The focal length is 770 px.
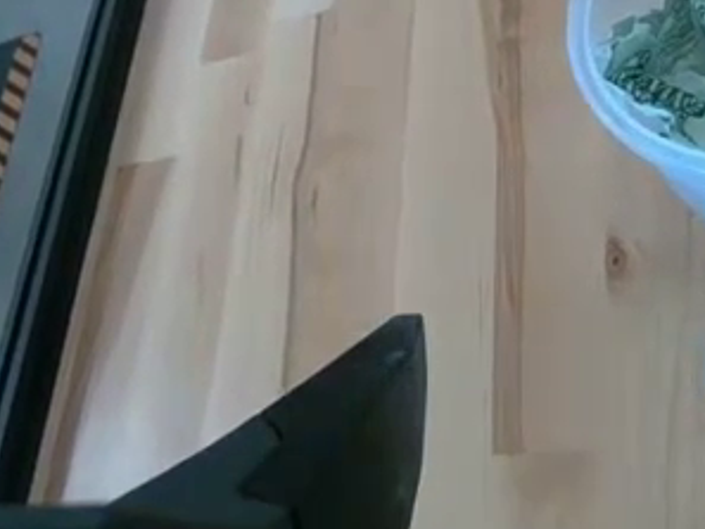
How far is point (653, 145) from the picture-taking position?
0.184 meters

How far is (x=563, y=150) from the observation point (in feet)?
0.960

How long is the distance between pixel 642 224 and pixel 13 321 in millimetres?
303

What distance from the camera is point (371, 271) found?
12.78 inches

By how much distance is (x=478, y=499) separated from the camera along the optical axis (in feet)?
0.883

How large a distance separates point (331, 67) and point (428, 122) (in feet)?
0.227

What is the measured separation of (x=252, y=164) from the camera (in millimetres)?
382

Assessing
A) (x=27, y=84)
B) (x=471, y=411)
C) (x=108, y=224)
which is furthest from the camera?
(x=27, y=84)

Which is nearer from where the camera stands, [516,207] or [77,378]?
[516,207]

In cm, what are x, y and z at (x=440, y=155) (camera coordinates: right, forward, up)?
(3.8, 32.4, 4.6)

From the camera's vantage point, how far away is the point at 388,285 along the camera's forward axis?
31.7cm

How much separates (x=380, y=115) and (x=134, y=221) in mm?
144

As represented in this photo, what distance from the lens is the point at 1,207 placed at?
2.118 meters

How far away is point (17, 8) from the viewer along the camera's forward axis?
233.7 cm

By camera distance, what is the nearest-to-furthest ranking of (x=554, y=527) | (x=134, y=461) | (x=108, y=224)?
(x=554, y=527)
(x=134, y=461)
(x=108, y=224)

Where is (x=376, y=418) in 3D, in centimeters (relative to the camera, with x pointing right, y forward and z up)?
(0.3, 7.8, -1.5)

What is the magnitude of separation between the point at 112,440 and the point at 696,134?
287 millimetres

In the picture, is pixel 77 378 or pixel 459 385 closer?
pixel 459 385

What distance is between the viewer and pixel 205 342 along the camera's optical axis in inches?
14.23

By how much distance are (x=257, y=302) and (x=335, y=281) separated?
4.0cm

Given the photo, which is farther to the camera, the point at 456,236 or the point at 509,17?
the point at 509,17

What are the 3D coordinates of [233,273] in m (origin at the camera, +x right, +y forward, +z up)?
(-0.052, 0.365, -0.004)

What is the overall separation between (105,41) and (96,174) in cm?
7.8
